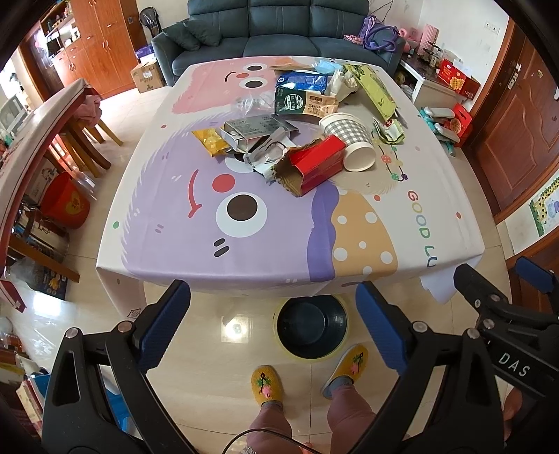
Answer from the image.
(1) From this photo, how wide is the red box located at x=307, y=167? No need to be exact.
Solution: 6cm
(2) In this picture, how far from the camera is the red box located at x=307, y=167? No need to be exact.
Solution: 27cm
